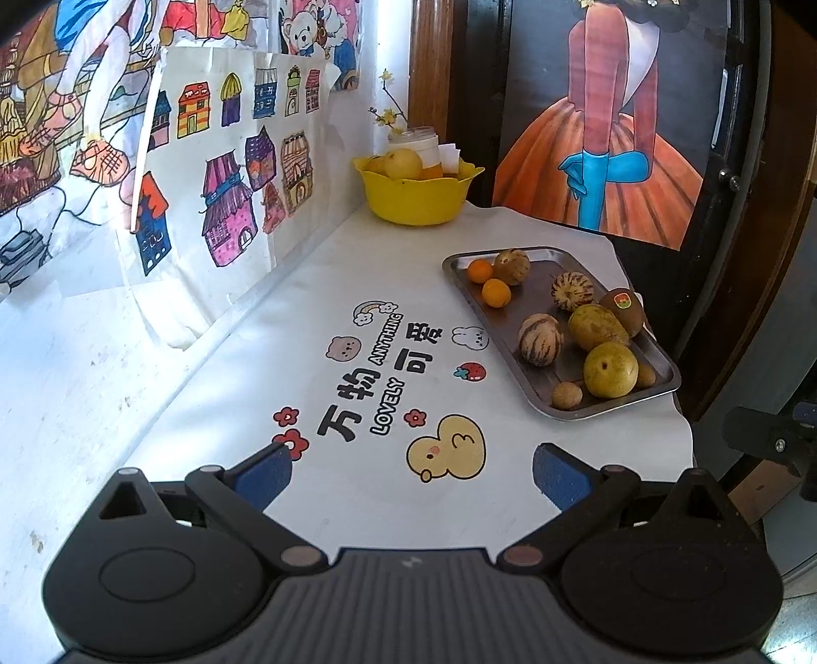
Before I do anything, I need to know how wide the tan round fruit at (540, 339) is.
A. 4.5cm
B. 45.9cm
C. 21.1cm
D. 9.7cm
A. 4.5cm
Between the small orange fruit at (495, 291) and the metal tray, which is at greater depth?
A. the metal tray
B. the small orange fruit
A. the metal tray
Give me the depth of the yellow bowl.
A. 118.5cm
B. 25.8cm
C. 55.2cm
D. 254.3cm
C. 55.2cm
